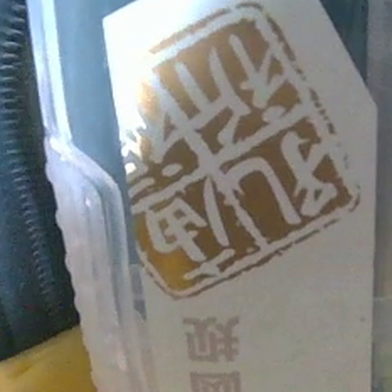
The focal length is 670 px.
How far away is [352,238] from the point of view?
2.48 inches

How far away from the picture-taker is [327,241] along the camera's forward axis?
2.48 inches

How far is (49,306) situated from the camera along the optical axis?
10.1 cm

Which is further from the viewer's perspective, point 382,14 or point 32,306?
point 32,306

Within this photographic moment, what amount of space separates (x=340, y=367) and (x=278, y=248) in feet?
0.047

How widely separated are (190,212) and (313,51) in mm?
19

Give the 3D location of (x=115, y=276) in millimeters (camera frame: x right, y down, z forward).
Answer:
(-8, 8, 68)

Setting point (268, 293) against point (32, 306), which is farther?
point (32, 306)

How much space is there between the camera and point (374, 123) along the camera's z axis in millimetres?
61

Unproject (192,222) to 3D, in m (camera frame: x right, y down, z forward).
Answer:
(0.000, 0.003, 0.064)

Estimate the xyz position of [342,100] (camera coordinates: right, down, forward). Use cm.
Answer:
(1.4, -0.9, 6.0)

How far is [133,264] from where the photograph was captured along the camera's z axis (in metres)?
0.066

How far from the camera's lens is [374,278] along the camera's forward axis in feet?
0.210

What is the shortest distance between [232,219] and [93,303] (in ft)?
0.059

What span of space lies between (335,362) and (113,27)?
1.53 inches

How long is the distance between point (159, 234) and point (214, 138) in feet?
0.035

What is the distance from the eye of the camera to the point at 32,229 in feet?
0.305

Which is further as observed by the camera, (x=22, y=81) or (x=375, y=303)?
(x=22, y=81)

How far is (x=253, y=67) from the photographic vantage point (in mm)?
60

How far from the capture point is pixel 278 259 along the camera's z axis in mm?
64
